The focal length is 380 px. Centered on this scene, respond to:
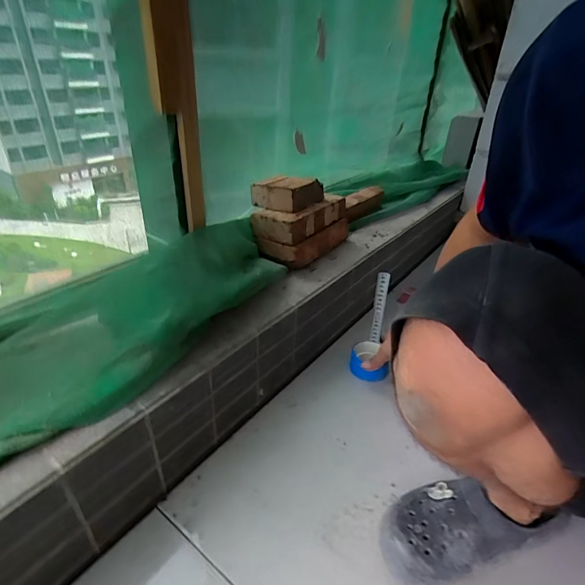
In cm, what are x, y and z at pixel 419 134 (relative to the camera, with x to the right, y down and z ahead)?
(42.0, -52.0, 126.8)

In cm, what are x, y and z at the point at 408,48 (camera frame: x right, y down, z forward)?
(34.1, -71.5, 112.8)

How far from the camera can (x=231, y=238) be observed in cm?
66.9

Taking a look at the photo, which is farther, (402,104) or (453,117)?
(453,117)

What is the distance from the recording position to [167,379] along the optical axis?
0.499 metres

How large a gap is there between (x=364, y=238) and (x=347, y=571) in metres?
0.663

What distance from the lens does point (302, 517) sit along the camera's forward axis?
20.60 inches

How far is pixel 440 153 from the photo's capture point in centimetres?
157.9

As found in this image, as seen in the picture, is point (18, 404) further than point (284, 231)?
No

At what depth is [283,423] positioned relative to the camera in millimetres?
657

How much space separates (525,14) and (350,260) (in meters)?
0.854

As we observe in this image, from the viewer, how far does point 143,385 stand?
1.555 feet

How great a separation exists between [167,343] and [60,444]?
154 millimetres

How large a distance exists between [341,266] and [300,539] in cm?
48.1

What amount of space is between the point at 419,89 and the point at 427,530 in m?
1.187

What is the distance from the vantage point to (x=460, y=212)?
4.337ft

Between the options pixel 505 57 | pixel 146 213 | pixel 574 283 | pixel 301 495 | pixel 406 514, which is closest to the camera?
pixel 574 283

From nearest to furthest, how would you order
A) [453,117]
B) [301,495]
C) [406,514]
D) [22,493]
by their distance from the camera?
[22,493] < [406,514] < [301,495] < [453,117]

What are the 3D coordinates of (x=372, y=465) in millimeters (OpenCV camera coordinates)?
(123, 267, 595)

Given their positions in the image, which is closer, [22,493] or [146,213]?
[22,493]

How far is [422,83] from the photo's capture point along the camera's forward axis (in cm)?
119.0

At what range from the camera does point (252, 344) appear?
587mm

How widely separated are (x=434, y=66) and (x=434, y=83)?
0.176 ft
